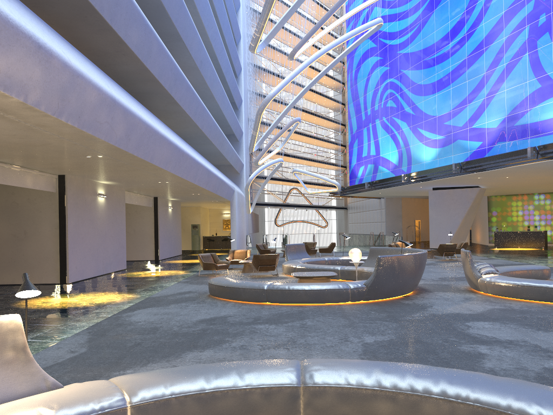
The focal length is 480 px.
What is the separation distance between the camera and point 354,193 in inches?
1494

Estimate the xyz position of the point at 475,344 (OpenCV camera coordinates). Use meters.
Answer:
(2.66, 1.61, 6.41)

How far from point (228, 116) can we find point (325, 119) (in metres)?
27.0

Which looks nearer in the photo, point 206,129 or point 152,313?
point 152,313

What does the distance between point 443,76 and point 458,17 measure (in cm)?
320

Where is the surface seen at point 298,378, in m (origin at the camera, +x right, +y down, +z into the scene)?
(0.18, 1.27, 3.93)

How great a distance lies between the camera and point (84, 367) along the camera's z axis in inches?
225

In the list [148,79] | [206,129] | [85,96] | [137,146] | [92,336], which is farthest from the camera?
[206,129]

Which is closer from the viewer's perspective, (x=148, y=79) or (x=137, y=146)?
(x=137, y=146)

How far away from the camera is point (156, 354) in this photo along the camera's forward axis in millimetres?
6222

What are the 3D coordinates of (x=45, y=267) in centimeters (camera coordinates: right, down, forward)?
(-729, 138, 1507)

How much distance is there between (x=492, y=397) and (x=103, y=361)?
14.9 feet

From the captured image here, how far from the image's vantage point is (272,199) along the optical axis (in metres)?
46.4

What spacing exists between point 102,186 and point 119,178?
6.22 ft

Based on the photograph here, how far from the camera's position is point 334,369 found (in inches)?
158

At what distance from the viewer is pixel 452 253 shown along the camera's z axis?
839 inches

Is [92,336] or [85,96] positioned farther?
[85,96]

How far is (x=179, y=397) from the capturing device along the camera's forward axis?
368 centimetres

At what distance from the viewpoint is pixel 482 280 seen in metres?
10.8

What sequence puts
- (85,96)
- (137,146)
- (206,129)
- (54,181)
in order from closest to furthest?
(85,96), (137,146), (54,181), (206,129)

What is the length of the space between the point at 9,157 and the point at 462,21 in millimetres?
24117

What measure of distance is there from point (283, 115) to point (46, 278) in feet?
54.9

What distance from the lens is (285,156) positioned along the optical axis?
48512 millimetres
